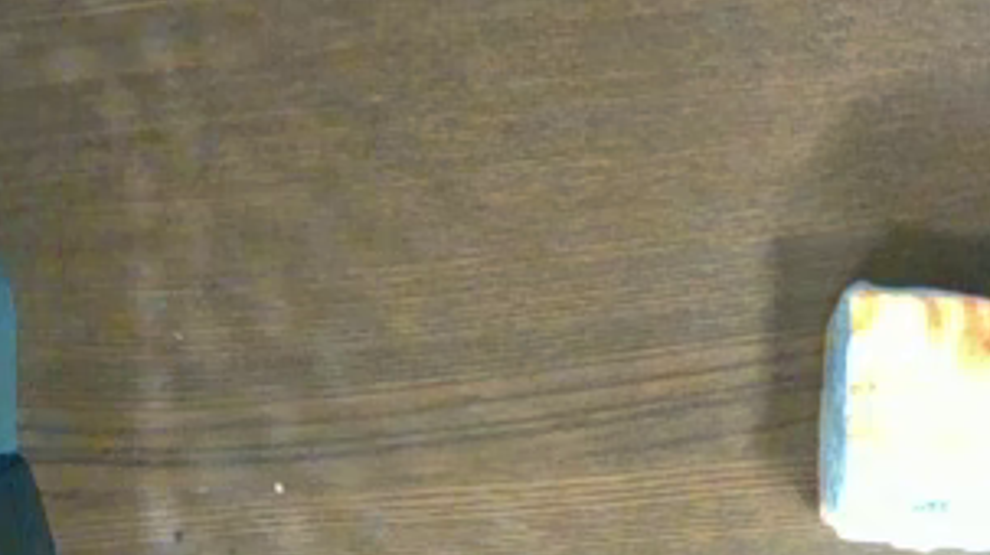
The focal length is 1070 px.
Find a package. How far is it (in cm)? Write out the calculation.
Position in the image: (916, 426)
Edge pixels: (912, 550), (919, 292)
Size in pixels = √((919 − 912)² + (550 − 292)²) = 258 px
Real size ≈ 7.6 cm
Depth = focal length × real size ÷ size in pixels = 1070 × 7.6 ÷ 258 = 31.5 cm
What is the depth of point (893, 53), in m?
0.367
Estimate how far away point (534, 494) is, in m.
0.349
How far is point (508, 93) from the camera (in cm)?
37.2
